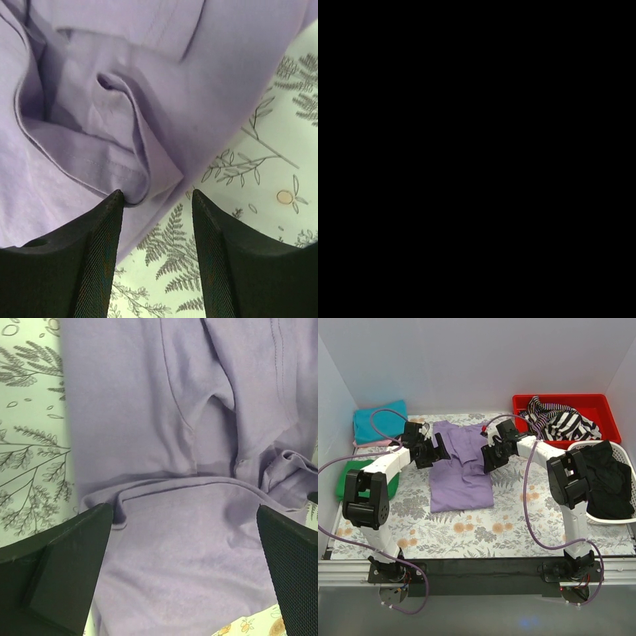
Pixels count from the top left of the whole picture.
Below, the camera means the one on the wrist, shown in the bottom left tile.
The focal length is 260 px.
The arm's lateral step to align the jaws with the purple cloth at (x=177, y=417) is 0.5 centimeters left.
Relative to the camera, the purple cloth at (x=177, y=417) sits at a depth of 18.5 centimeters.
